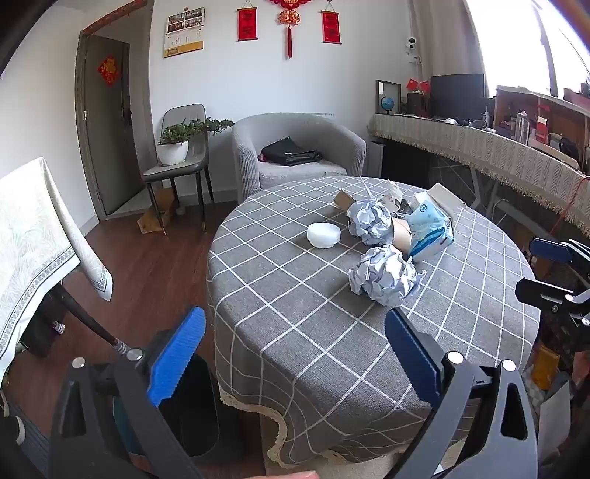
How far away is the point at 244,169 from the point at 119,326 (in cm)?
92.4

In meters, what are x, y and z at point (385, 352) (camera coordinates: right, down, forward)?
(0.067, 0.079, 0.141)

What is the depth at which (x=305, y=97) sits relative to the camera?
1.42 m

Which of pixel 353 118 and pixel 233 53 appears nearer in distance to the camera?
pixel 233 53

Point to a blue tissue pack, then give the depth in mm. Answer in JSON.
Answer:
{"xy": [430, 228], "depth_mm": 222}

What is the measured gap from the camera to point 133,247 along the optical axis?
4.025 ft

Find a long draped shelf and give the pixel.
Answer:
[479, 147]

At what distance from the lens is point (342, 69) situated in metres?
1.31

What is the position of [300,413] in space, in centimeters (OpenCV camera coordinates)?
(0.6, 13.4, 14.3)

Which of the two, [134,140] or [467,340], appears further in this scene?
[134,140]

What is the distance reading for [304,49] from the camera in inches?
47.34

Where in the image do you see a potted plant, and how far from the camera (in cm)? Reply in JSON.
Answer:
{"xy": [173, 147], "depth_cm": 116.7}

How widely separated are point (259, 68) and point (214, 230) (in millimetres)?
1207

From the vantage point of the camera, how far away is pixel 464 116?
100.0 centimetres

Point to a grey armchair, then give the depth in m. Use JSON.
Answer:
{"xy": [299, 147], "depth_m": 1.388}

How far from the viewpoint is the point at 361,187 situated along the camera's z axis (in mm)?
443

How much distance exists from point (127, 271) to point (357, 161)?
4.658ft

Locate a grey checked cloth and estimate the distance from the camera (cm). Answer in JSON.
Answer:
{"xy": [295, 295], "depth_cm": 19.6}

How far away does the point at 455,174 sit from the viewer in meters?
1.26

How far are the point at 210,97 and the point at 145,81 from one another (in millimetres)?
611

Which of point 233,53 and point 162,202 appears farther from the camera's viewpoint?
point 162,202

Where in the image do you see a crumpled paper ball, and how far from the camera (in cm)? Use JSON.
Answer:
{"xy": [384, 280], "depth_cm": 17.2}

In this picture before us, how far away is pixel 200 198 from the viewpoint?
4.206ft
